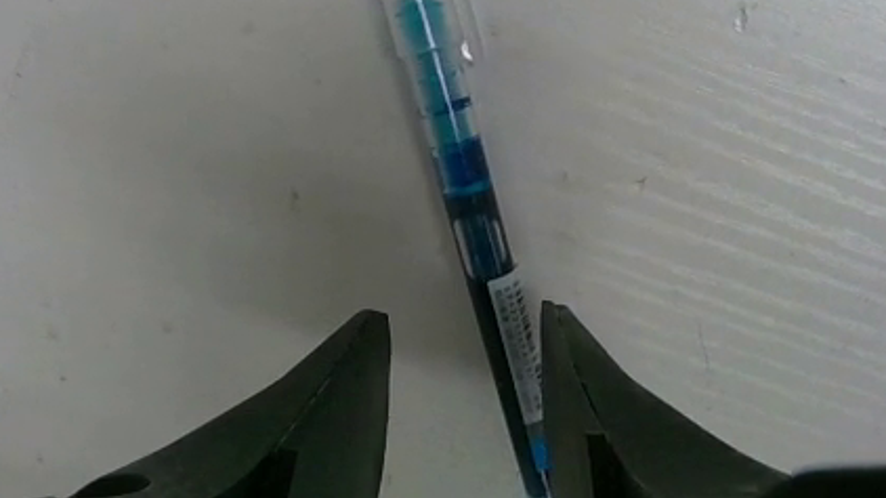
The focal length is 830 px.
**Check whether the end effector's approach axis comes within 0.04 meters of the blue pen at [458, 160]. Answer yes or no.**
Yes.

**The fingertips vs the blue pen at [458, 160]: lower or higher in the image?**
Lower.

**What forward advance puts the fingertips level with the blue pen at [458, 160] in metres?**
Approximately 0.024 meters.

